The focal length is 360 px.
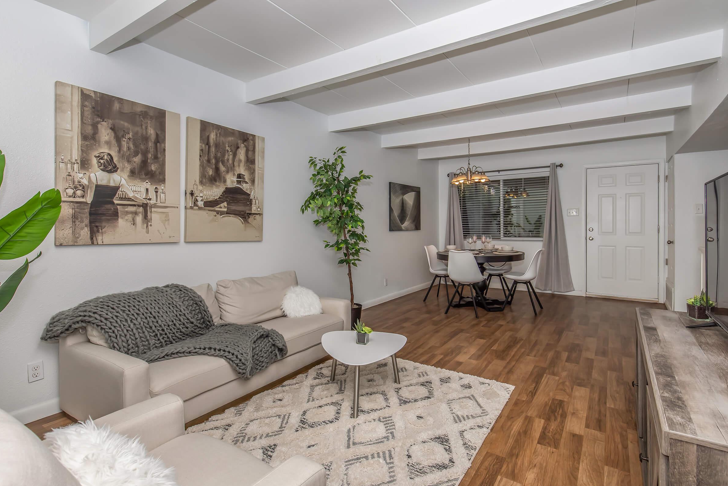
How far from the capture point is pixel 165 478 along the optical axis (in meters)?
0.89

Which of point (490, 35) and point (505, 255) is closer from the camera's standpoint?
point (490, 35)

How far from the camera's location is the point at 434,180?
6847 millimetres

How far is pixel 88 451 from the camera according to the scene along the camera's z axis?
838mm

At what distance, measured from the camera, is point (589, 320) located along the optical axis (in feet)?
14.1

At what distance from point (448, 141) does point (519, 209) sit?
2063 mm

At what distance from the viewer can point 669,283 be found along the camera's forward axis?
4727 mm

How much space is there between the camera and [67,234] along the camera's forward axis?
7.25 feet

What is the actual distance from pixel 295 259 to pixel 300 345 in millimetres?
1340

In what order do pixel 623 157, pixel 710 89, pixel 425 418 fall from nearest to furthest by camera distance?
pixel 425 418, pixel 710 89, pixel 623 157

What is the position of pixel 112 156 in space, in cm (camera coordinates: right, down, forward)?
(-166, -57, 240)

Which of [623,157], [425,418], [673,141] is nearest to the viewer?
[425,418]

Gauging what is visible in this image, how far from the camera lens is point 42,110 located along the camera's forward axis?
213 cm

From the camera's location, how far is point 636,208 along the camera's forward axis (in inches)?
210

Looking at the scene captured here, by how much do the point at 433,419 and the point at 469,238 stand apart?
3.87m

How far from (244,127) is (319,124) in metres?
1.09

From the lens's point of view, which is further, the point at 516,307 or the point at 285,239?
the point at 516,307

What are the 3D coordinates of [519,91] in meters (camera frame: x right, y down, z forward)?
(1.38, -1.35, 3.24)

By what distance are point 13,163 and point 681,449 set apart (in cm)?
320

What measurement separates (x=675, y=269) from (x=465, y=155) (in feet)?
10.3

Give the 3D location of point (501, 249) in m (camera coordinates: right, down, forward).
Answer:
(2.04, 0.10, 5.41)

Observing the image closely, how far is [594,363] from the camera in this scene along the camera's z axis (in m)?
2.97
